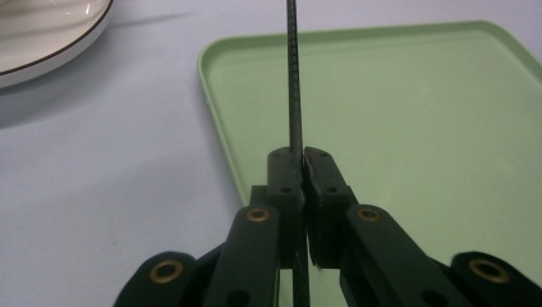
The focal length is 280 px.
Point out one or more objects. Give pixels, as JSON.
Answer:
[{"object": "chopstick", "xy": [294, 77]}]

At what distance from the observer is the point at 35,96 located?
0.571ft

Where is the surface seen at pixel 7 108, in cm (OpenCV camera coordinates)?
(-16.0, -2.8, 16.7)

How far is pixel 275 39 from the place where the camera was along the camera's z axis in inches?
9.36

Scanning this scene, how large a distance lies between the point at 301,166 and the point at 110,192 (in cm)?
12.0

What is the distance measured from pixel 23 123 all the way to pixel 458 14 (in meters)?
0.465

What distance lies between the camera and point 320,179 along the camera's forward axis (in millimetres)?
83

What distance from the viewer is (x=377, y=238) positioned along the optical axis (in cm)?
6.1

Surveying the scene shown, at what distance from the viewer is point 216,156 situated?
183mm

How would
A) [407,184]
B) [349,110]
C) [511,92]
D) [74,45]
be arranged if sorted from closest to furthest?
1. [74,45]
2. [407,184]
3. [349,110]
4. [511,92]

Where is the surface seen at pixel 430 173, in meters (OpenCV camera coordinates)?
(0.124, 0.015, 0.215)

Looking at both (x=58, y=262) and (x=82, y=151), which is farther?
(x=82, y=151)

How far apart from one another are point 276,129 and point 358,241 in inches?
5.71

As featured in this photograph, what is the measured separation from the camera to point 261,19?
261 millimetres

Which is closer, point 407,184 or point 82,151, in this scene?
point 82,151

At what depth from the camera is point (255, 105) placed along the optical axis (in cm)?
20.7

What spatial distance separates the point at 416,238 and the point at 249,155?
125 millimetres

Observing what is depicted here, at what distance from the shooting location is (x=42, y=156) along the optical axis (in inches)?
6.23
